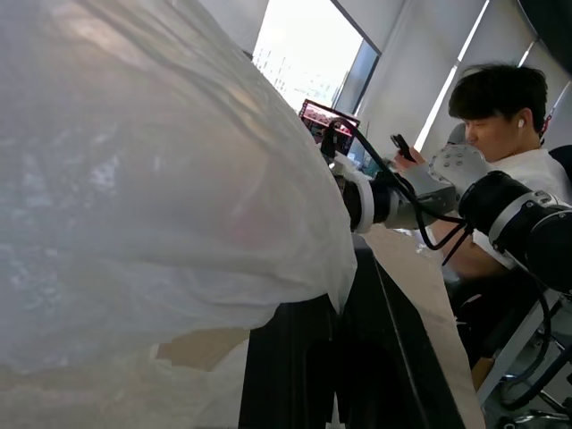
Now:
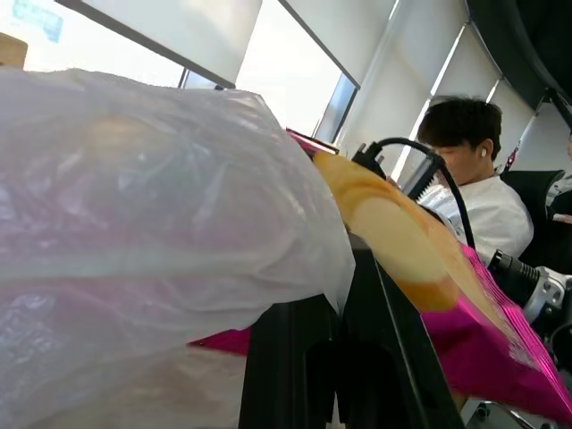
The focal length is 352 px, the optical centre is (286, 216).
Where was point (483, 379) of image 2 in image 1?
moved
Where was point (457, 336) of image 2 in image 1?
moved
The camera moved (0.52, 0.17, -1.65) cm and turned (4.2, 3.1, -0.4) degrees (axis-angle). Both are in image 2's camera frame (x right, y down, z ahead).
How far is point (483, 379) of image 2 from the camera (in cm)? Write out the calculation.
In image 1: it moved, so can't triangulate
Depth by eye ~ 9.6 cm
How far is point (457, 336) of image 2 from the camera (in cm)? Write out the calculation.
In image 1: it moved, so can't triangulate
Depth by eye ~ 9.7 cm
